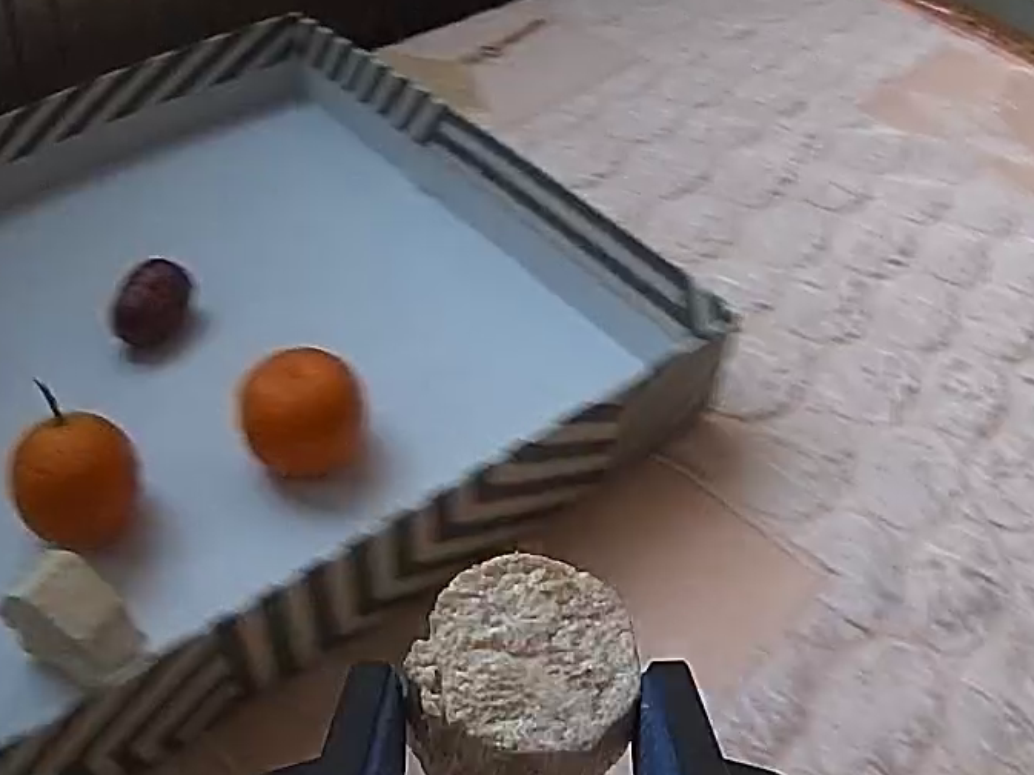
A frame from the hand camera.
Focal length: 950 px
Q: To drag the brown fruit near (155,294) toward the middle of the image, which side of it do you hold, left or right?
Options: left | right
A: right
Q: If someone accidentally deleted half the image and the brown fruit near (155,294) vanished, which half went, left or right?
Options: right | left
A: left
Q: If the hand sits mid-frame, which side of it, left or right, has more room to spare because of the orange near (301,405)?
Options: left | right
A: right
